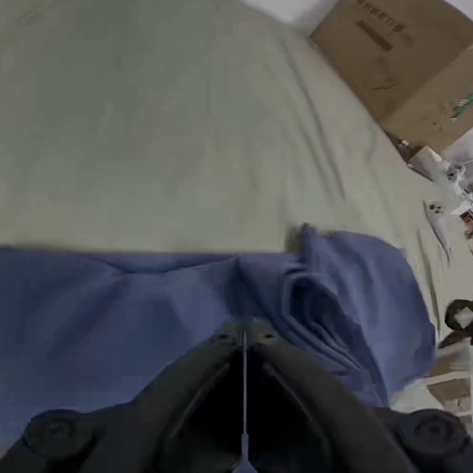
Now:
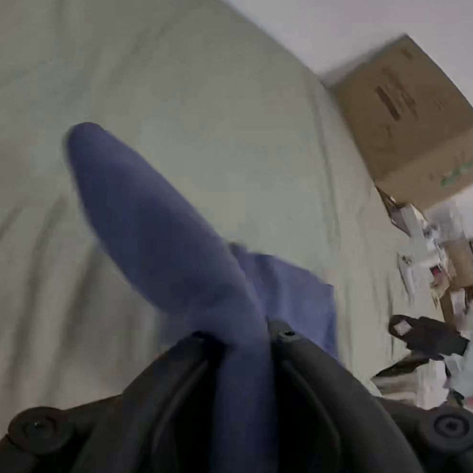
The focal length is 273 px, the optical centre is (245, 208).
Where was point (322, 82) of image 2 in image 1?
[293, 29]
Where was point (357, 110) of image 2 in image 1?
[342, 52]
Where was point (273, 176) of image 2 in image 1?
[227, 121]
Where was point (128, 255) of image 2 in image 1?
moved
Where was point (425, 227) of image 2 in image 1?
[448, 169]
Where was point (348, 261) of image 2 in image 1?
[364, 222]
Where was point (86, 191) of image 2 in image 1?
moved
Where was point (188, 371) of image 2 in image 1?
on the gripper
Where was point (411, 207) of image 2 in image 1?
[428, 150]
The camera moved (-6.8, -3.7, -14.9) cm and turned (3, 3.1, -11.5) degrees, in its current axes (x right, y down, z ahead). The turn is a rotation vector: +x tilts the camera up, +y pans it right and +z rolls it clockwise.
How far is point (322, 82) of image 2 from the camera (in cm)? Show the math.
In image 1: (293, 29)
Lens distortion: too large to triangulate
Depth by eye: about 118.5 cm
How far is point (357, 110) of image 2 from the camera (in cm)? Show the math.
In image 1: (342, 52)
Lens distortion: too large to triangulate
Depth by eye: about 110.7 cm
